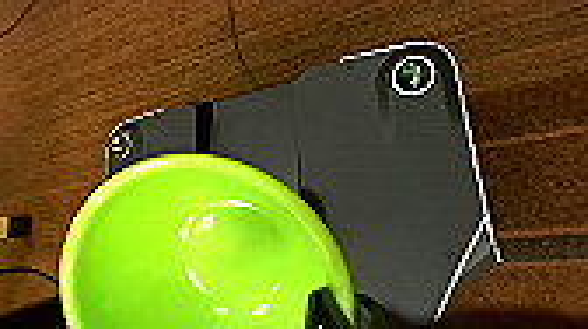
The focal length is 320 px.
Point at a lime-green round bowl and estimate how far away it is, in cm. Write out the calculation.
Location: (201, 250)
Edge pixels: (68, 241), (330, 241)
Apparent span = 330 - 68 = 262 px
Actual span ≈ 11.9 cm
Depth = focal length * actual span / apparent span = 320 * 11.9 / 262 = 14.5 cm
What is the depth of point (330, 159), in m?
0.449
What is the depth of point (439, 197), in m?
0.388
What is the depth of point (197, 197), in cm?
16.8
